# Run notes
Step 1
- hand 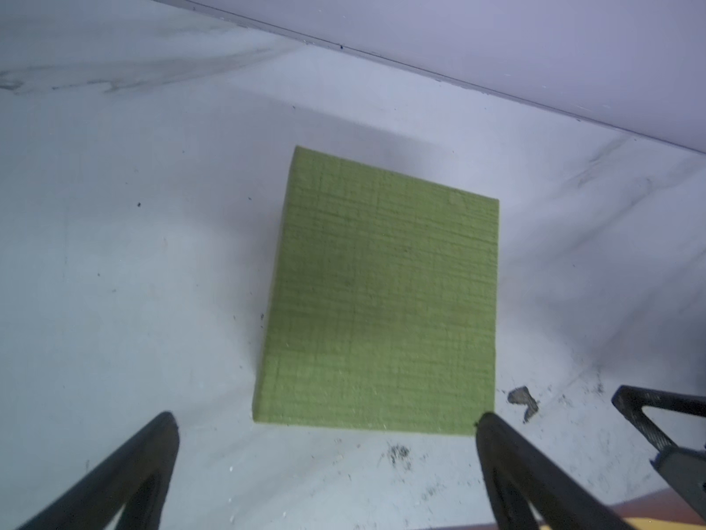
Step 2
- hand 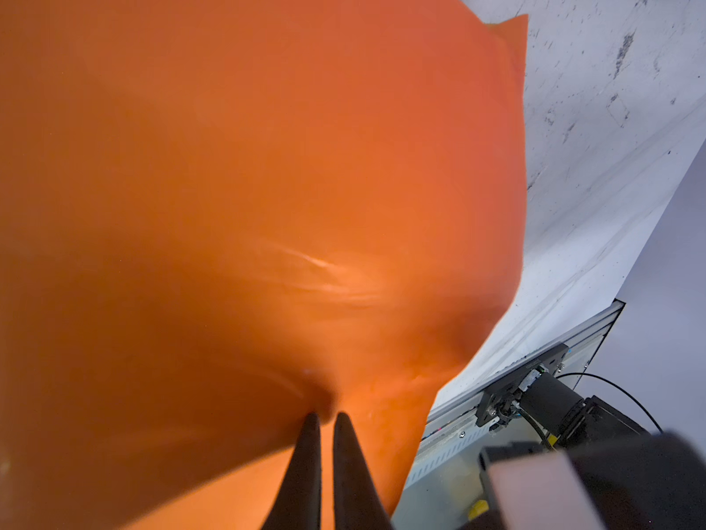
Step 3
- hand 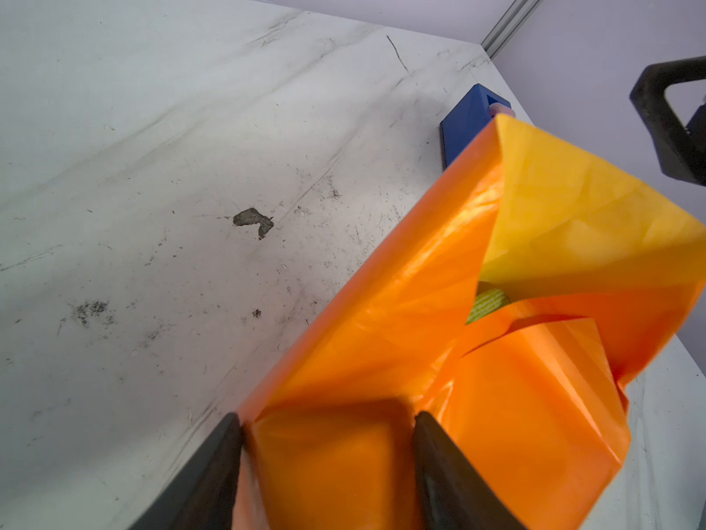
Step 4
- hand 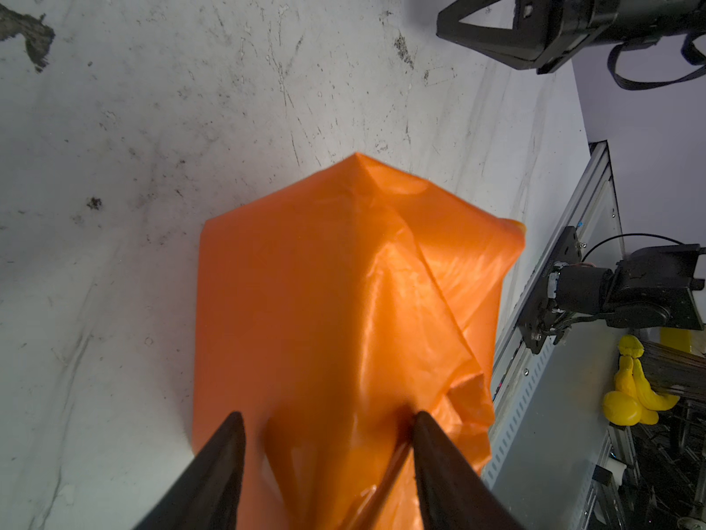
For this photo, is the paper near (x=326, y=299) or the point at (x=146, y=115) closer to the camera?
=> The paper near (x=326, y=299).
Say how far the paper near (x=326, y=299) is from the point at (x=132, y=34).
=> 17.4 cm.
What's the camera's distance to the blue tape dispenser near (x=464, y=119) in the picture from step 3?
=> 38.6 cm.
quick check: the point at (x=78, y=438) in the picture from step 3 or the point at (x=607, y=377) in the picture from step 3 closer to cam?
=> The point at (x=607, y=377) in the picture from step 3.
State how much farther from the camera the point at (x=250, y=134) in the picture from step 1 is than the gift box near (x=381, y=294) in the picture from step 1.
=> 7.0 cm.
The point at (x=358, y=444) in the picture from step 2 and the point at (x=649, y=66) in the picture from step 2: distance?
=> 37.6 cm.
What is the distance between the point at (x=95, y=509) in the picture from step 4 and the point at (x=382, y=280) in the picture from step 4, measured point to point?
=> 19.8 cm.
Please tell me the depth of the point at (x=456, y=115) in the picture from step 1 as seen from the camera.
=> 29.2 cm.
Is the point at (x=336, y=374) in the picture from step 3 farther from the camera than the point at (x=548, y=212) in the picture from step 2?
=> No.
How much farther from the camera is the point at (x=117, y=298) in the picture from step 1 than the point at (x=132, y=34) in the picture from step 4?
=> 3.8 cm.
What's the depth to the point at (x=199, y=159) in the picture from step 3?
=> 23.8 cm.
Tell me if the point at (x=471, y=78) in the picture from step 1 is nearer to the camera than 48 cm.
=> Yes.
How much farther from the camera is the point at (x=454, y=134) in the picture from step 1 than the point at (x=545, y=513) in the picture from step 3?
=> 18.2 cm.
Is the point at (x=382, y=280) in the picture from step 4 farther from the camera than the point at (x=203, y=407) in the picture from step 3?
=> No.
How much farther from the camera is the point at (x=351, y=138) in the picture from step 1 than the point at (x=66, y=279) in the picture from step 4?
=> 11.9 cm.
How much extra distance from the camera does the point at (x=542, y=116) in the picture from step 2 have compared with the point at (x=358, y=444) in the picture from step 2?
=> 14.1 cm.
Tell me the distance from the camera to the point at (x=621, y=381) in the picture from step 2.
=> 66.2 cm.
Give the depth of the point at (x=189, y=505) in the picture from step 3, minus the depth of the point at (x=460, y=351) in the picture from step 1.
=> -10.8 cm.
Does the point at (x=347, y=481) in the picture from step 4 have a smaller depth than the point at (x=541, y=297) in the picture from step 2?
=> Yes.
